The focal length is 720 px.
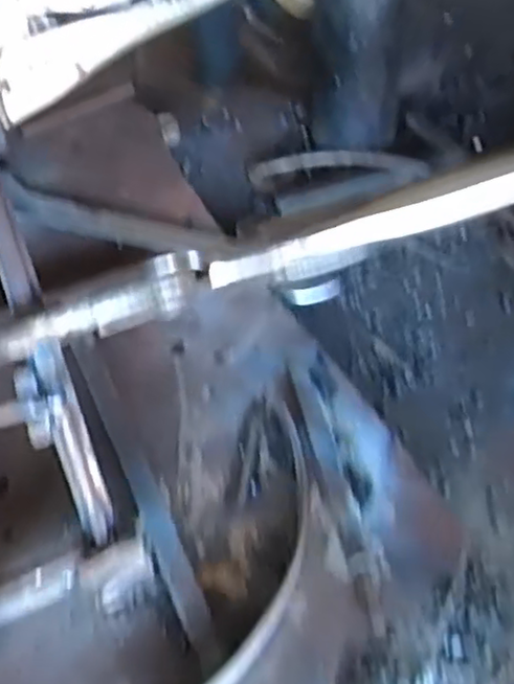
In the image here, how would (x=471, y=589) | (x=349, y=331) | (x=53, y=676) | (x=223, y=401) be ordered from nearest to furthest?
(x=53, y=676) → (x=471, y=589) → (x=223, y=401) → (x=349, y=331)

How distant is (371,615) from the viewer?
265mm

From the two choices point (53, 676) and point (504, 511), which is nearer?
point (53, 676)

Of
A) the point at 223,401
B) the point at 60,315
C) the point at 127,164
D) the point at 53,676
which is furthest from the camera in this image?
the point at 127,164

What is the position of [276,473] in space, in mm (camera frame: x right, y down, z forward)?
(8, 53, 298)

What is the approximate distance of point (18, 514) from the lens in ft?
0.957

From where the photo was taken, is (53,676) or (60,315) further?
(53,676)

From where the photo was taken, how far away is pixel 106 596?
0.266 m

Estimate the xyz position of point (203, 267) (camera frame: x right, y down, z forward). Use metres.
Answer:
(-0.015, -0.021, 0.202)

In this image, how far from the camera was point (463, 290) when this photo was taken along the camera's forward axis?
1.238ft

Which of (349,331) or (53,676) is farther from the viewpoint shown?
(349,331)

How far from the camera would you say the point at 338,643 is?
0.862ft

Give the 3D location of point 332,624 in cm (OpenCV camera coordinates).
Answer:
(2.7, 10.1, 26.7)

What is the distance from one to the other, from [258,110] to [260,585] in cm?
32.0

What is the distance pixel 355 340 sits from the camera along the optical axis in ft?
1.194

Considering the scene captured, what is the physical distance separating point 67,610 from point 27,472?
63 mm

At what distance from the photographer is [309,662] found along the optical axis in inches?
10.25

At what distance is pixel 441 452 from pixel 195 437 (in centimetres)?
10.9

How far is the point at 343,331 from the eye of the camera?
1.209 ft

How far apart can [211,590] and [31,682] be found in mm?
68

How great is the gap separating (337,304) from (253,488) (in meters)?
0.119

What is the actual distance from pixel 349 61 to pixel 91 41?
0.144 metres

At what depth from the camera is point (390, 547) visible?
28.3cm
